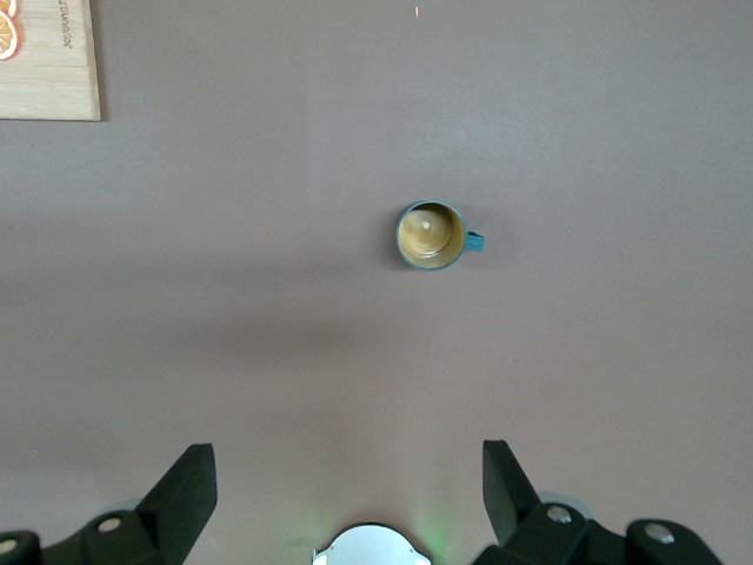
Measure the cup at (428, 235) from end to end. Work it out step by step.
Real size ≈ 9.2 cm
Endpoints: (398, 250), (462, 219)
Size in pixels = sqrt((462 - 398)^2 + (250 - 219)^2) = 71 px
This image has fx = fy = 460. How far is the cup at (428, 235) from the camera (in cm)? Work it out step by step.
Depth = focal length * real size / size in pixels = 460 * 9.2 / 71 = 59.6 cm
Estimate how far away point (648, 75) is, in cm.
57.0
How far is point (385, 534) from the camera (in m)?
0.705
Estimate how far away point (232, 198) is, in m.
0.622
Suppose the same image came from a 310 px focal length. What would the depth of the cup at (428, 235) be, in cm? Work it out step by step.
Depth = focal length * real size / size in pixels = 310 * 9.2 / 71 = 40.2 cm
